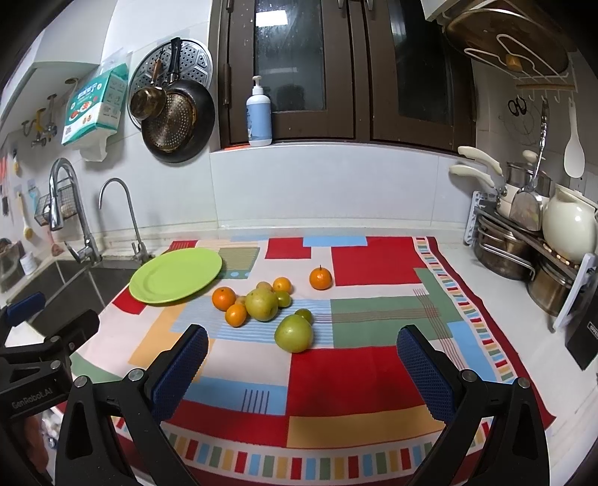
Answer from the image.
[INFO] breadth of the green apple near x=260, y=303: 4.9 centimeters.
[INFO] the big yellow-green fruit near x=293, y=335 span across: 4.6 centimeters.
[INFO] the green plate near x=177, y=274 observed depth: 45.5 centimeters.
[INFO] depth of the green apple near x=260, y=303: 32.5 centimeters.
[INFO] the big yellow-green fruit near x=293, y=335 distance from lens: 27.0 centimeters.
